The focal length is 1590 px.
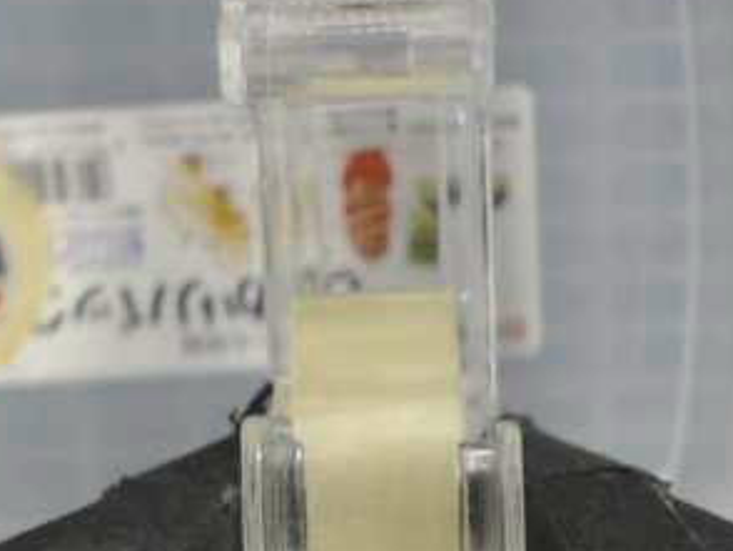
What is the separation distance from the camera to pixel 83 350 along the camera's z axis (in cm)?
31.6

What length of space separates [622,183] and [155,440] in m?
0.106

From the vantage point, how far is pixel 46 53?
0.998ft

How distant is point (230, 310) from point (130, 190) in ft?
0.097

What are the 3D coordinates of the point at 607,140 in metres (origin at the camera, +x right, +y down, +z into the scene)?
(0.047, -0.026, 0.310)

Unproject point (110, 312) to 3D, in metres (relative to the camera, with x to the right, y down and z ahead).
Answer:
(-0.050, 0.007, 0.314)

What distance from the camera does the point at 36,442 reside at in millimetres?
323

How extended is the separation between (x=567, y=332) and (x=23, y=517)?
118 mm

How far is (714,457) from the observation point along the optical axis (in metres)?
0.323

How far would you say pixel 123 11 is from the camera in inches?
11.87

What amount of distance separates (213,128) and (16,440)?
0.077 m

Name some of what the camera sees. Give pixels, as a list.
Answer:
- tape dispenser (380, 430)
- clear lidded container (696, 105)

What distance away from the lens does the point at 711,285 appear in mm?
319

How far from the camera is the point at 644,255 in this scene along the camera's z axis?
1.041ft

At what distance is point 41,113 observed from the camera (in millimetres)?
306
